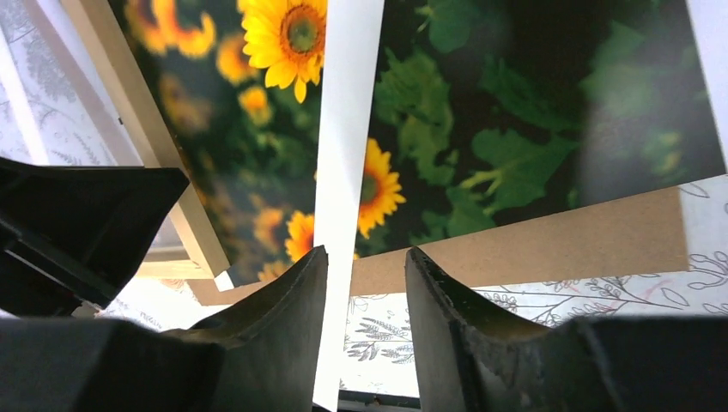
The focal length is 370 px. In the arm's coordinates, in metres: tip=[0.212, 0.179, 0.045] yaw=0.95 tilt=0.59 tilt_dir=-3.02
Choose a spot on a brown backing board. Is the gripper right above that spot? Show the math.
Brown backing board: pixel (617, 238)
Spot straight below the gripper: (400, 214)
Gap right in the picture ~ 0.091 m
Gap up in the picture ~ 0.006 m, ignoring height (the point only appears below the landing spot because of the viewpoint)
Picture right, in the arm's axes = (cos(yaw), sin(yaw)) = (cos(0.95), sin(0.95)) = (0.582, 0.813)
Picture up, in the arm's axes = (-sin(yaw), cos(yaw)) = (-0.813, 0.582)
Move = gap right * picture right + gap up * picture up = 0.091 * (0.582, 0.813) + 0.006 * (-0.813, 0.582) = (0.048, 0.077) m
New position = tip + move = (0.212, 0.179) + (0.048, 0.077) = (0.260, 0.256) m
Length of the move = sqrt(0.048**2 + 0.077**2) = 0.091 m
Lined up (within 0.02 m)? 0.091 >= 0.02, so no
